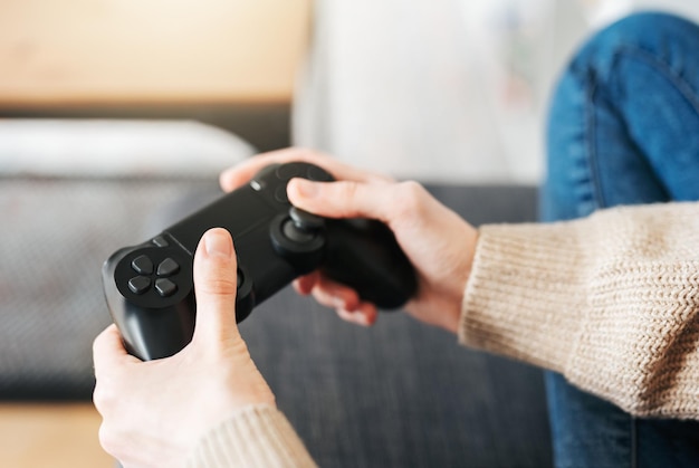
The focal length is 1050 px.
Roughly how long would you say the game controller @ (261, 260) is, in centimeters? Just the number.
14.5
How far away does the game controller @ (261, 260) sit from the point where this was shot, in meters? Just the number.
0.515
